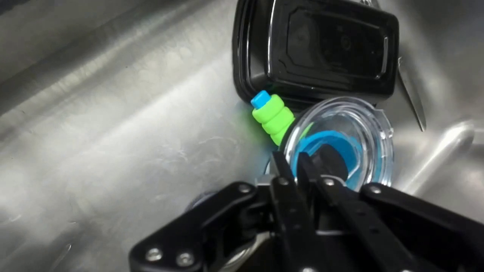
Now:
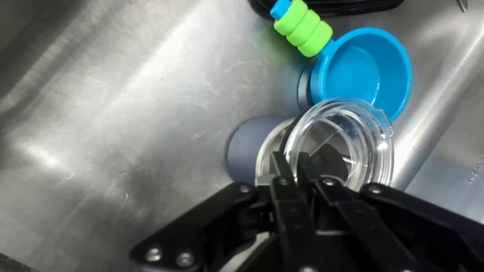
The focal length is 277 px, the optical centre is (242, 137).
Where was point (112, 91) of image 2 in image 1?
[86, 142]
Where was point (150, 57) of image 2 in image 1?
[132, 117]
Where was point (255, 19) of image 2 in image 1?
[238, 102]
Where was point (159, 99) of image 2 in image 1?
[130, 157]
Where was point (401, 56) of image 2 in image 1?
hidden
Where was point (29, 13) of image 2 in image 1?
[28, 59]
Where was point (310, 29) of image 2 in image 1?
[283, 123]
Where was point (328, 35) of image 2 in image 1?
hidden
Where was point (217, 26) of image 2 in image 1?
[202, 102]
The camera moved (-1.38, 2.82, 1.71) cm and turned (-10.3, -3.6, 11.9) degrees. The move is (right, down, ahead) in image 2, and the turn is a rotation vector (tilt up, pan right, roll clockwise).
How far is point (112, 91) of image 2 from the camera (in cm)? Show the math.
Same point in image 1: (86, 142)
Lens distortion: small
With the camera's turn undone = (86, 142) rotated by (10.3, 3.6, -11.9) degrees = (107, 122)
Parallax in y = 122 - 91 = 31 px
Pixels from centre = 122 - 137 = -15 px
Depth = (focal length · move down - pixels from centre · move ahead) / parallax = (277 · 2.82 - (-15) · 1.71) / 31 = (781.14 - (-25.65)) / 31 = 806.79 / 31 = 26.0 cm
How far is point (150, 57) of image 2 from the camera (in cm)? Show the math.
Same point in image 1: (132, 117)
Lens distortion: small
With the camera's turn undone = (132, 117) rotated by (10.3, 3.6, -11.9) degrees = (143, 89)
Parallax in y = 89 - 57 = 32 px
Pixels from centre = 89 - 137 = -48 px
Depth = (focal length · move down - pixels from centre · move ahead) / parallax = (277 · 2.82 - (-48) · 1.71) / 32 = (781.14 - (-82.08)) / 32 = 863.22 / 32 = 27.0 cm
